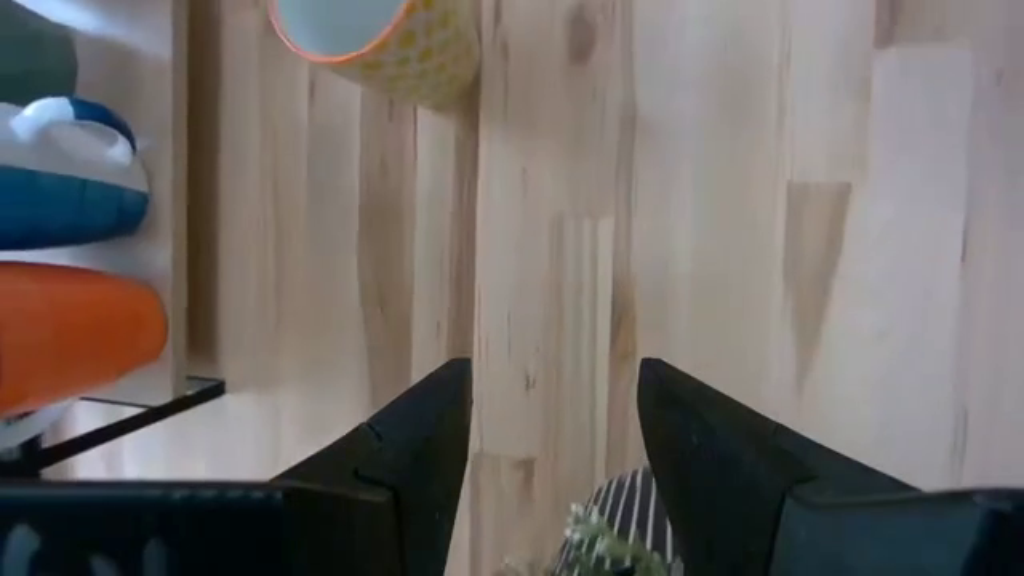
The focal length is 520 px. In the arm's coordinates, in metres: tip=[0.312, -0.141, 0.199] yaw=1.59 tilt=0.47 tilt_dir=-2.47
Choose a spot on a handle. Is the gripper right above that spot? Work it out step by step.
Handle: pixel (61, 109)
Where the gripper would land: (638, 330)
Error right in the picture: about -0.287 m
Error up in the picture: about 0.121 m
Picture right, in the arm's axes = (cos(yaw), sin(yaw)) = (cos(1.59), sin(1.59)) = (-0.019, 1.000)
Picture up, in the arm's axes = (-sin(yaw), cos(yaw)) = (-1.000, -0.019)
Move = error right * picture right + error up * picture up = -0.287 * (-0.019, 1.000) + 0.121 * (-1.000, -0.019) = (-0.116, -0.289) m
New position = tip + move = (0.312, -0.141) + (-0.116, -0.289) = (0.196, -0.430) m
Distance to move = sqrt((-0.116)^2 + (-0.289)^2) = 0.311 m
Lined up (within 0.02 m)? 0.311 >= 0.02, so no
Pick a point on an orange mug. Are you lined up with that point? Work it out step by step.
Orange mug: pixel (84, 320)
Where the gripper would land: (638, 330)
Error right in the picture: about -0.301 m
Error up in the picture: about 0.008 m
Picture right, in the arm's axes = (cos(yaw), sin(yaw)) = (cos(1.59), sin(1.59)) = (-0.019, 1.000)
Picture up, in the arm's axes = (-sin(yaw), cos(yaw)) = (-1.000, -0.019)
Move = error right * picture right + error up * picture up = -0.301 * (-0.019, 1.000) + 0.008 * (-1.000, -0.019) = (-0.002, -0.301) m
New position = tip + move = (0.312, -0.141) + (-0.002, -0.301) = (0.310, -0.442) m
Distance to move = sqrt((-0.002)^2 + (-0.301)^2) = 0.301 m
Lined up (within 0.02 m)? 0.301 >= 0.02, so no
